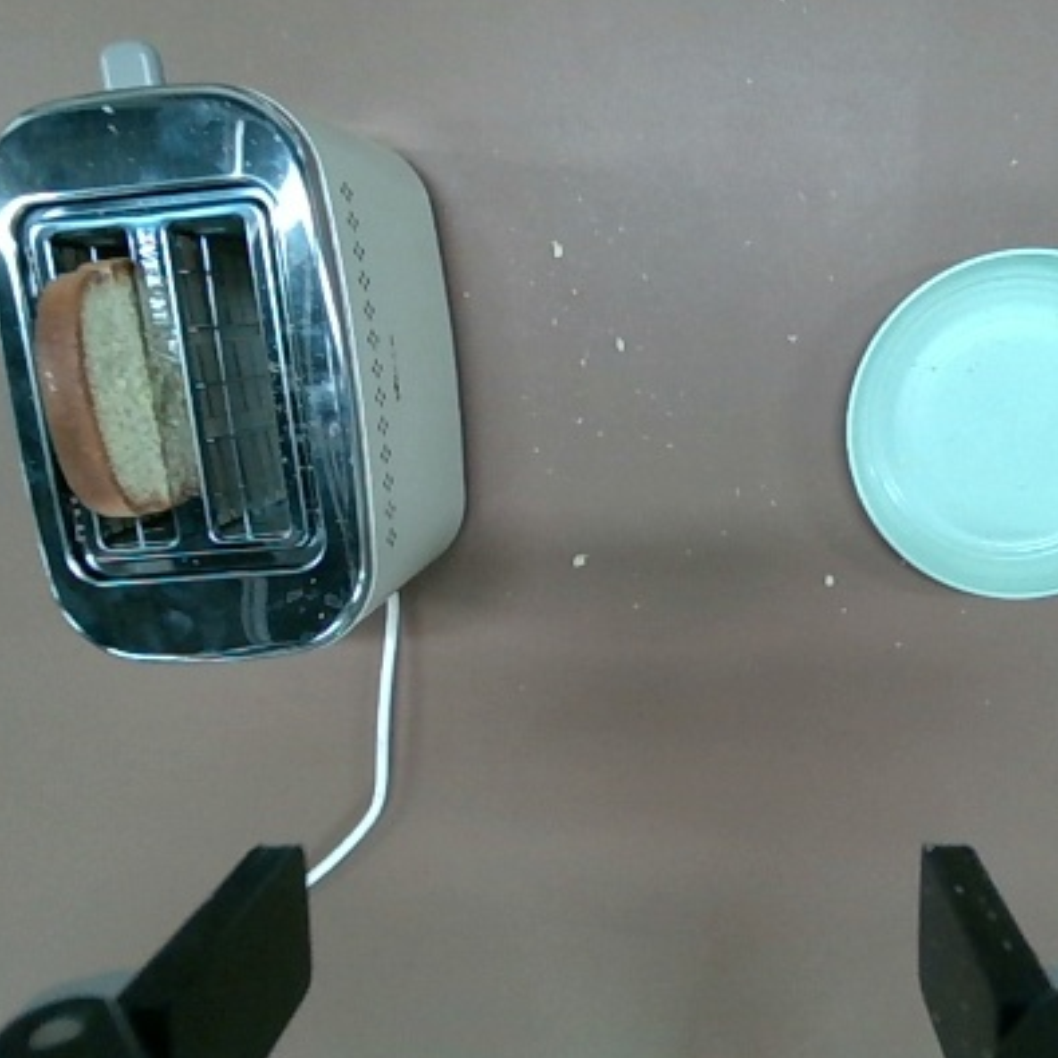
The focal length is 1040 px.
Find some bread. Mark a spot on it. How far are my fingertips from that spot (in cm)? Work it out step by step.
Where the fingertips would meet: pixel (618, 867), depth ~ 16.4 cm
Bread: pixel (119, 416), depth ~ 41.4 cm
Ahead = object depth - fingertip depth = 41.4 - 16.4 = 25.0 cm
Right of the fingertips ~ -21.6 cm
Down from the fingertips ~ -8.6 cm
Distance = sqrt(ahead**2 + right**2 + down**2) = sqrt(25.0**2 + (-21.6)**2 + (-8.6)**2) = 34.1 cm
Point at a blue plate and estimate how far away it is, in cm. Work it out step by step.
Position in the image: (1029, 403)
Opposite edges: (1024, 250), (1024, 595)
Size in pixels = 595 - 250 = 345 px
Real size ~ 19.8 cm
Depth = focal length * real size / size in pixels = 1040 * 19.8 / 345 = 59.7 cm
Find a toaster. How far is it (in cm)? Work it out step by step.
Position in the image: (279, 237)
Opposite edges: (183, 85), (277, 651)
Size in pixels = sqrt((277 - 183)**2 + (651 - 85)**2) = 574 px
Real size ~ 24.2 cm
Depth = focal length * real size / size in pixels = 1040 * 24.2 / 574 = 43.8 cm
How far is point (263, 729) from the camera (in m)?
0.66
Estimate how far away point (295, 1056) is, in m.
0.70
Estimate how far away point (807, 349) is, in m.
0.60
